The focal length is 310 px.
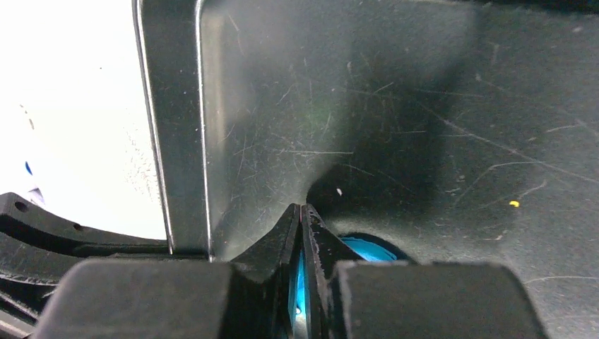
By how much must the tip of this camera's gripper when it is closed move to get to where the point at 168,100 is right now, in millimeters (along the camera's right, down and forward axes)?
(-70, -56, 10)

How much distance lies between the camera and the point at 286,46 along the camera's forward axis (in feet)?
0.423

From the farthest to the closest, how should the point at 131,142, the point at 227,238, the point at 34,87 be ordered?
the point at 34,87
the point at 131,142
the point at 227,238

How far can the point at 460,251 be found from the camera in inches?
4.65

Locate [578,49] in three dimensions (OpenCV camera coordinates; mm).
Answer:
(72, -32, 79)

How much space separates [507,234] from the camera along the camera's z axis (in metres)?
0.106

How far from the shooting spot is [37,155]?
1.374 ft

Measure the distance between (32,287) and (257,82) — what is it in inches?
6.07

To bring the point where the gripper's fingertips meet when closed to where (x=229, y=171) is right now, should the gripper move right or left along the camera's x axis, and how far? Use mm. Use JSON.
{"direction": "left", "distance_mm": 43}

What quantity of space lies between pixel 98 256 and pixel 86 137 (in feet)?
0.513

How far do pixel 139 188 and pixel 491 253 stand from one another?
262mm

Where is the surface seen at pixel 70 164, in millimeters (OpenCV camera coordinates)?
(-270, -11, 351)

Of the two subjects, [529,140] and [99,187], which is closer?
[529,140]

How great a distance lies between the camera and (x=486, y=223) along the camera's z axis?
0.109 meters

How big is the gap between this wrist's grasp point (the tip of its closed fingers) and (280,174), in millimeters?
23

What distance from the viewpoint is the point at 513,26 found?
8.5 centimetres

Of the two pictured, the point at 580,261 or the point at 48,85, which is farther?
the point at 48,85

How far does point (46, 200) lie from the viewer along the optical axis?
0.484 meters

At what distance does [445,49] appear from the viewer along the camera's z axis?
9.6 cm

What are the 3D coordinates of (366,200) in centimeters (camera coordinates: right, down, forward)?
(2.8, 1.2, 13.5)

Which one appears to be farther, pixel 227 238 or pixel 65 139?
pixel 65 139

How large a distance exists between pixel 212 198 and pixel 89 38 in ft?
0.502

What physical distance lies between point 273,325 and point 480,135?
86 millimetres

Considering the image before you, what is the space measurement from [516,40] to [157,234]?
0.943 ft

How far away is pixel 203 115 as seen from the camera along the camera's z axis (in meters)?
0.175

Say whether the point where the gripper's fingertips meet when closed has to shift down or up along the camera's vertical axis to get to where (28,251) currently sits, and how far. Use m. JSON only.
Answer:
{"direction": "down", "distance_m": 0.022}

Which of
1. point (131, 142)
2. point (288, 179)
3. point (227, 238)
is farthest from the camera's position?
point (131, 142)
